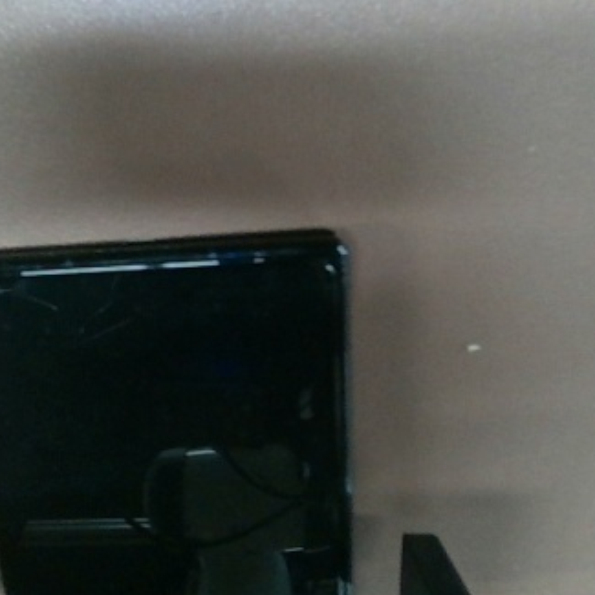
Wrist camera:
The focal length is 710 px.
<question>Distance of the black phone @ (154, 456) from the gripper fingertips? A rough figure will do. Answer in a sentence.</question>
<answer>The black phone @ (154, 456) lies roughly 0.04 metres from the fingertips.</answer>
